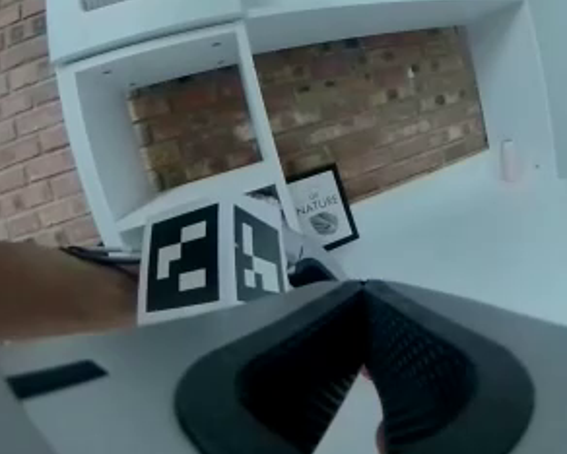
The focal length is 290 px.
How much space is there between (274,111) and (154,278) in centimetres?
63.6

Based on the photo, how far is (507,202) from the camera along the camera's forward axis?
58.5 cm

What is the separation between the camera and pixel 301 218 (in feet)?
2.373

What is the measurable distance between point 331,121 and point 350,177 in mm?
168

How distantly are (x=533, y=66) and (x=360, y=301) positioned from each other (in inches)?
31.60

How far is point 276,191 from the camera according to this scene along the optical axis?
478 millimetres

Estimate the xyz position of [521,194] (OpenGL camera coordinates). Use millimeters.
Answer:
(592, 48, -585)

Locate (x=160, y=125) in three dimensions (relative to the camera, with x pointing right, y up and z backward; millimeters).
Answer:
(-309, 230, -693)

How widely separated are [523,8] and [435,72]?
330mm

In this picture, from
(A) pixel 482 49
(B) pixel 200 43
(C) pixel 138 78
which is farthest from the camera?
(A) pixel 482 49

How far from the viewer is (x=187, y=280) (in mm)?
155

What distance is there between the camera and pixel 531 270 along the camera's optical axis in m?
0.381

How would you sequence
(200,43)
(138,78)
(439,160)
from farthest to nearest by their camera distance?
(439,160) → (138,78) → (200,43)

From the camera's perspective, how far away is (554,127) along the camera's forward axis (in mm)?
510

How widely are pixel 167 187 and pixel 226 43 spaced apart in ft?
1.360

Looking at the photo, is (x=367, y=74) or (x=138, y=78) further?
(x=367, y=74)

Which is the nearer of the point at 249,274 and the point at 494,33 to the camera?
the point at 249,274

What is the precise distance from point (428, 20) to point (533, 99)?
0.362 m

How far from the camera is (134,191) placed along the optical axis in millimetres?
580

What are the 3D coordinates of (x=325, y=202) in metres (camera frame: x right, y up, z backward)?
(0.100, 0.057, -0.718)

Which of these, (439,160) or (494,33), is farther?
(439,160)

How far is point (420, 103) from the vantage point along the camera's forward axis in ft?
2.455

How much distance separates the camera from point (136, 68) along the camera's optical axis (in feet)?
1.473
